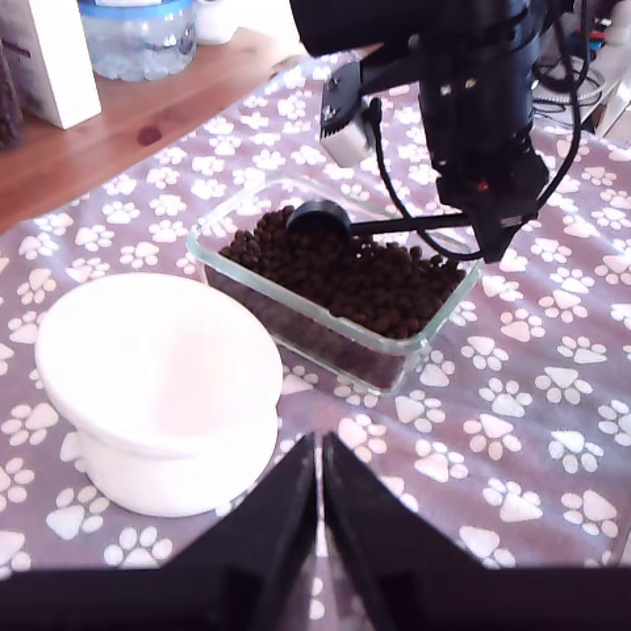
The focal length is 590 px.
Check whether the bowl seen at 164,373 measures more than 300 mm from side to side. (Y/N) N
